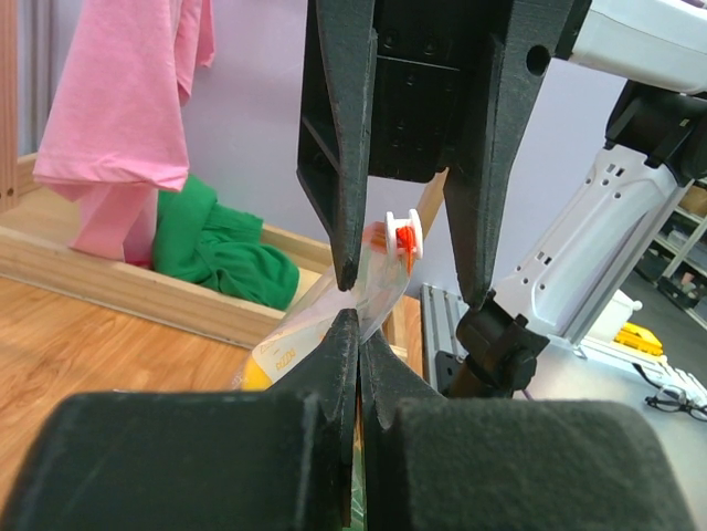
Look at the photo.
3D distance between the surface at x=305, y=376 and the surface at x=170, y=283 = 0.42m
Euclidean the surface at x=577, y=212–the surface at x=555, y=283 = 0.07m
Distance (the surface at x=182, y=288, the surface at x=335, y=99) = 0.39m
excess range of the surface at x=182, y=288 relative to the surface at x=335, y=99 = 0.34m
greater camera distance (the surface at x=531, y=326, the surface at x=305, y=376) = the surface at x=531, y=326
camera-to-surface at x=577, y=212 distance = 0.42m
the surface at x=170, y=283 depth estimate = 0.47m
